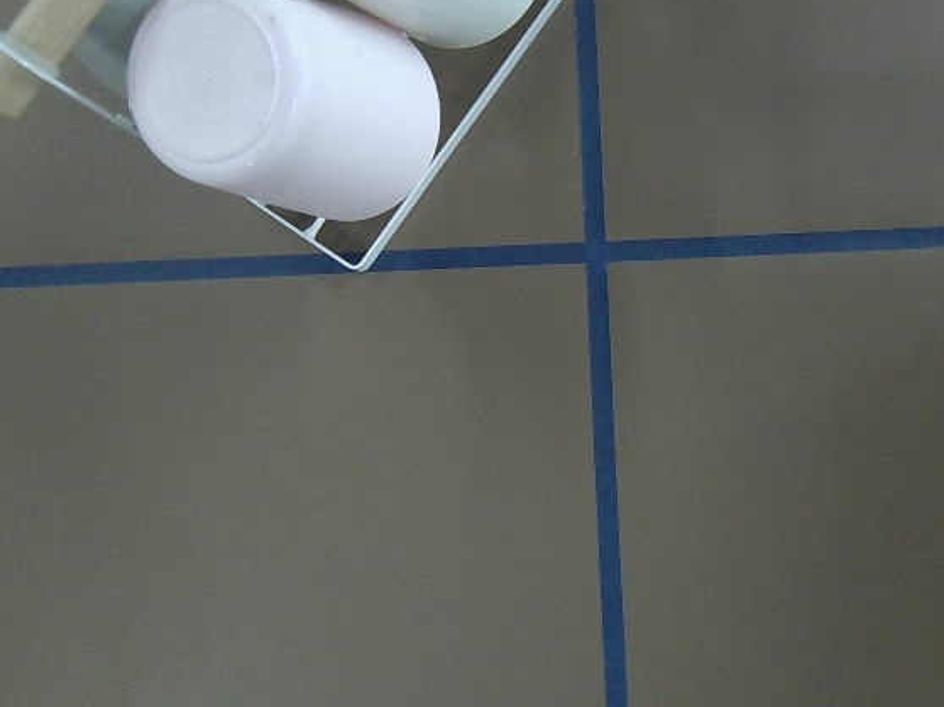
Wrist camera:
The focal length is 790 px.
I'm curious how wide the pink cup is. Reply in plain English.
Roughly 6.0 centimetres.
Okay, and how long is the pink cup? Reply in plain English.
I make the pink cup about 9.8 centimetres.
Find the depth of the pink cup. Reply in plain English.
Its depth is about 21.1 centimetres.
